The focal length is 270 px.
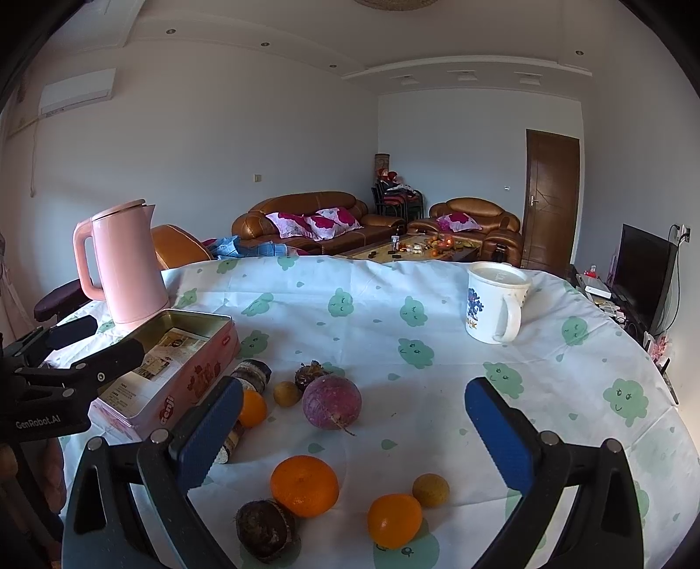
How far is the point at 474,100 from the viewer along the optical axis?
9.931 ft

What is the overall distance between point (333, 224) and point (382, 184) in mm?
1710

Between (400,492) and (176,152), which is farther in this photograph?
(176,152)

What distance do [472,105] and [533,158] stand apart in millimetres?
1272

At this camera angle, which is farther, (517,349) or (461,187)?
(461,187)

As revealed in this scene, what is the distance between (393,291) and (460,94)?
4550mm

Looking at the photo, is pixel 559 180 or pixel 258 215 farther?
pixel 559 180

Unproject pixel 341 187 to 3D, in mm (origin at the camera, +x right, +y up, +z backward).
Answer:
(-184, 1728, -3818)

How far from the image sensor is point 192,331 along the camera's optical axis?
36.3cm

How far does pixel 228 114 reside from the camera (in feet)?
7.044

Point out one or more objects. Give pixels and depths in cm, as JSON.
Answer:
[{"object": "table", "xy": [394, 298], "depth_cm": 45.2}, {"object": "purple round fruit", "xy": [331, 402], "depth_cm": 20.8}]

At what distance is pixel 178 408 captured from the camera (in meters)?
0.214

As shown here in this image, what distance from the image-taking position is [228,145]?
2.295m

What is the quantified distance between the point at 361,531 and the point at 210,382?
22.8cm

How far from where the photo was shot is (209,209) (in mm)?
2370

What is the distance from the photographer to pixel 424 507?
0.150m

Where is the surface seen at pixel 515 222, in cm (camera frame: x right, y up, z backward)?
(222.7, 108.7, -309.8)

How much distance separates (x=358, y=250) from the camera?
7.261 feet
